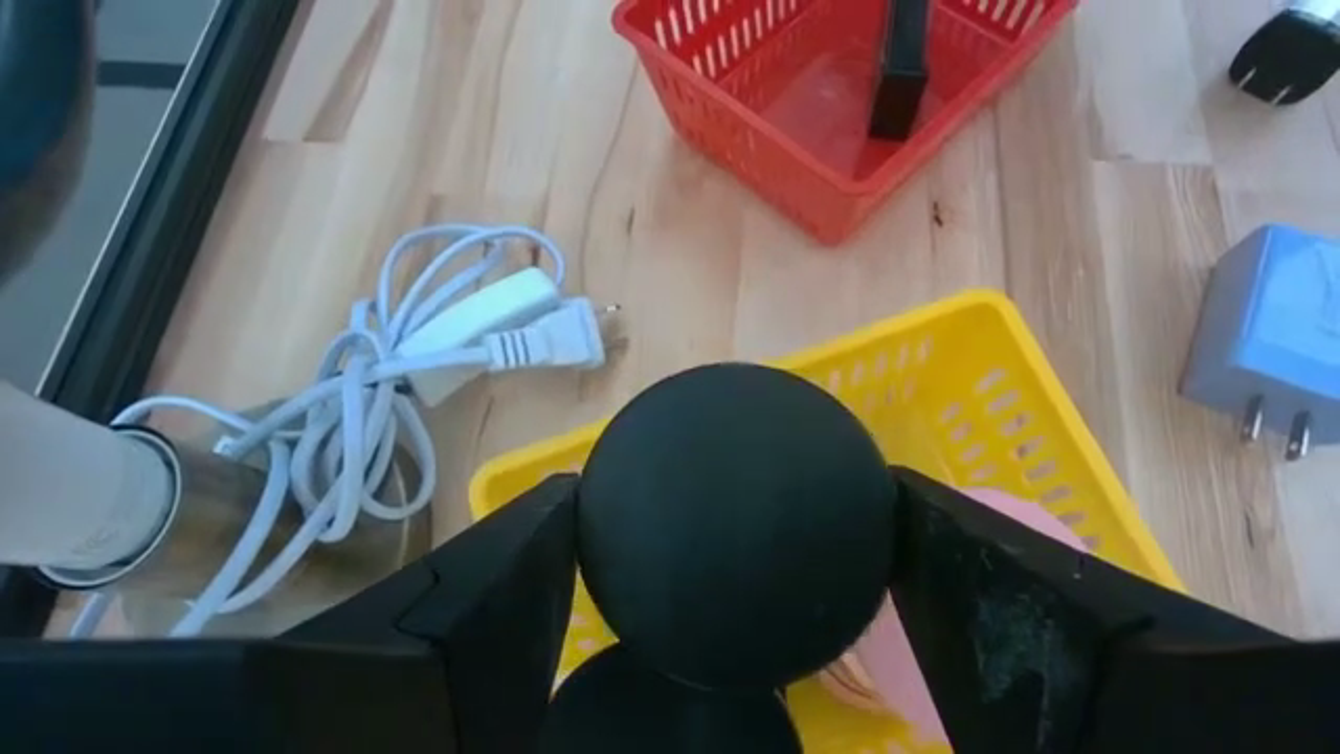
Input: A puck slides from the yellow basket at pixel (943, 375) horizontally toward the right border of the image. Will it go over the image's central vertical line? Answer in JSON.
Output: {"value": "no"}
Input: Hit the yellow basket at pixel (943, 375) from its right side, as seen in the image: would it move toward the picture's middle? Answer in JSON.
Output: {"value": "yes"}
